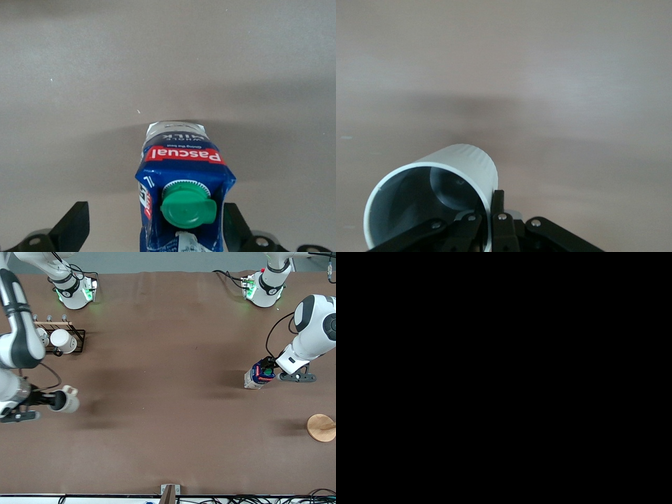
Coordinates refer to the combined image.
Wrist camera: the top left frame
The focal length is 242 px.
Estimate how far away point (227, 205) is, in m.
0.146
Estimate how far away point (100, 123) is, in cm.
33.6
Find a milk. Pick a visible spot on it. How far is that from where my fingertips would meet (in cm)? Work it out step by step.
Where the fingertips would meet: at (155, 217), depth ≈ 16.4 cm
Milk: at (181, 205), depth ≈ 15.2 cm
Ahead = object depth − fingertip depth = 15.2 − 16.4 = -1.2 cm
Right of the fingertips ≈ 1.7 cm
Down from the fingertips ≈ -1.2 cm
Total distance = √(ahead² + right² + down²) = √((-1.2)² + 1.7² + (-1.2)²) = 2.4 cm
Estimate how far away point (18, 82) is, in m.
0.321
